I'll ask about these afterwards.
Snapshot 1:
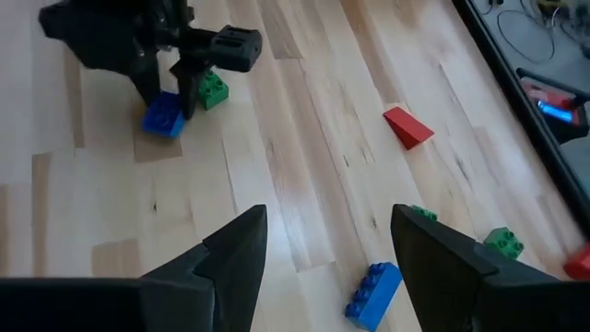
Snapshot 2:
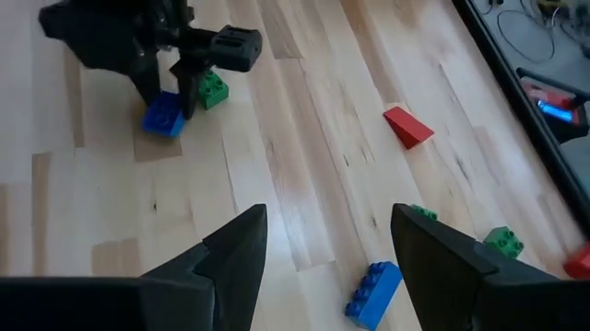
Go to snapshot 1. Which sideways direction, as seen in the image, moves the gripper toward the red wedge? right
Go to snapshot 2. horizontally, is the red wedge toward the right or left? right
